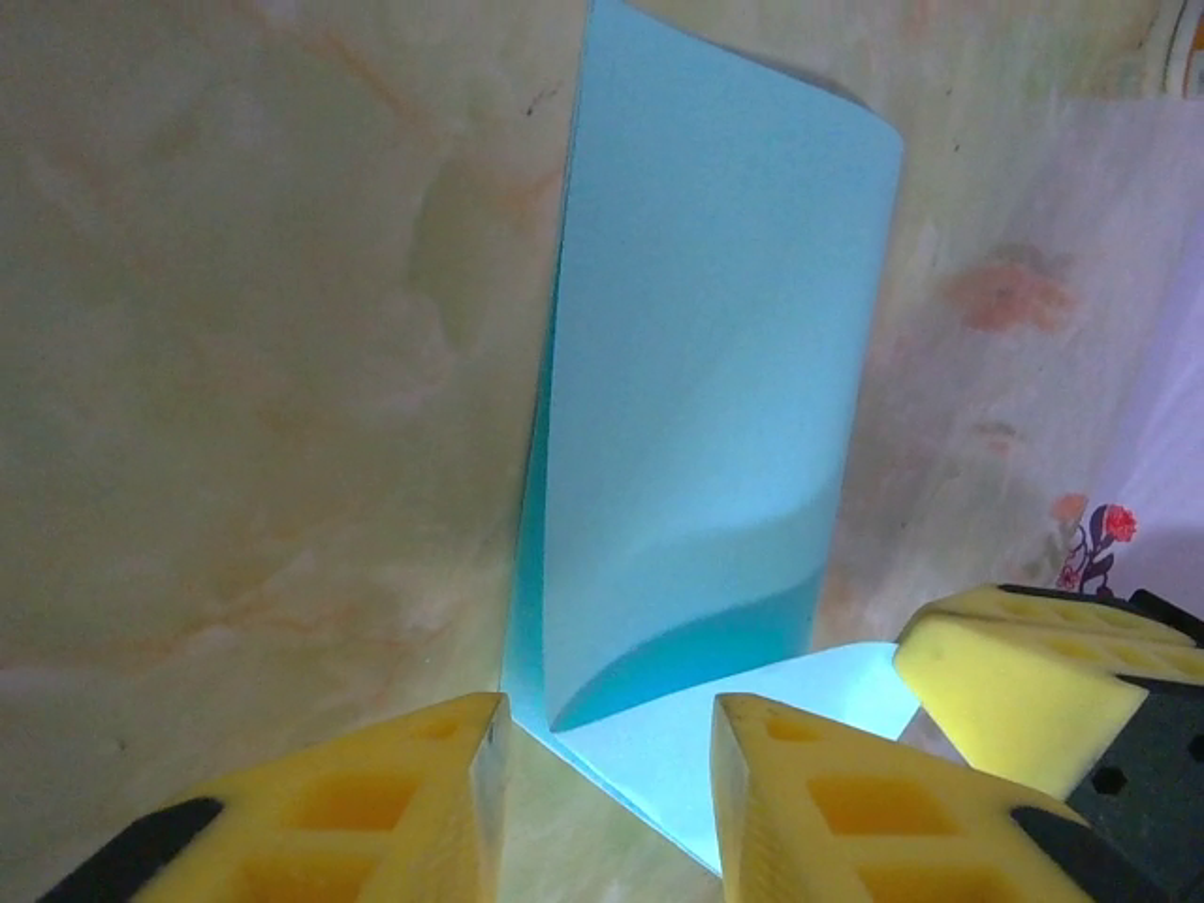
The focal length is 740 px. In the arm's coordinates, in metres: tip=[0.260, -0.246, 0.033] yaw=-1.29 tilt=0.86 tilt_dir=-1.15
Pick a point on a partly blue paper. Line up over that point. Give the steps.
Partly blue paper: at (728, 196)
Spot straight below the gripper: (499, 614)
Offset right in the picture ≈ 0.049 m
Offset up in the picture ≈ 0.056 m
Picture right, in the arm's axes = (cos(yaw), sin(yaw)) = (cos(-1.29), sin(-1.29)) = (0.277, -0.961)
Picture up, in the arm's axes = (-sin(yaw), cos(yaw)) = (0.961, 0.277)
Move = offset right × picture right + offset up × picture up = 0.049 × (0.277, -0.961) + 0.056 × (0.961, 0.277) = (0.067, -0.032) m
Goal = tip + move = (0.260, -0.246) + (0.067, -0.032) = (0.327, -0.278) m
Distance to move = √(0.067² + (-0.032)²) = 0.074 m
Already lined up (within 0.02 m)? 0.074 ≥ 0.02, so no
